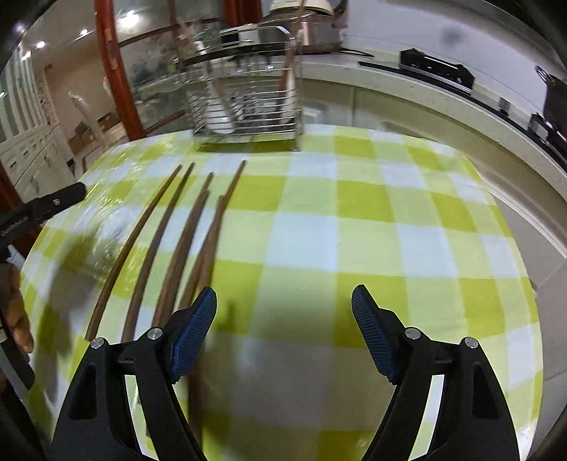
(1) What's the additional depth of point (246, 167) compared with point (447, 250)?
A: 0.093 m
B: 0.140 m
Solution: A: 0.093 m
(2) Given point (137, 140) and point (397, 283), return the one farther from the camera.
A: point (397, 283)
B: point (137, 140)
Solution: B: point (137, 140)
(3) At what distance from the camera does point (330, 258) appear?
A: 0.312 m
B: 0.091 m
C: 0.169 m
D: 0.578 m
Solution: C: 0.169 m
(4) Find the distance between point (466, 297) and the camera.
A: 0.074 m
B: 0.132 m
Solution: B: 0.132 m
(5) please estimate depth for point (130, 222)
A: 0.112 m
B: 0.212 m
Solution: B: 0.212 m
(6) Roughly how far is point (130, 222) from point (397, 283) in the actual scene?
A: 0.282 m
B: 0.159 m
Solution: A: 0.282 m
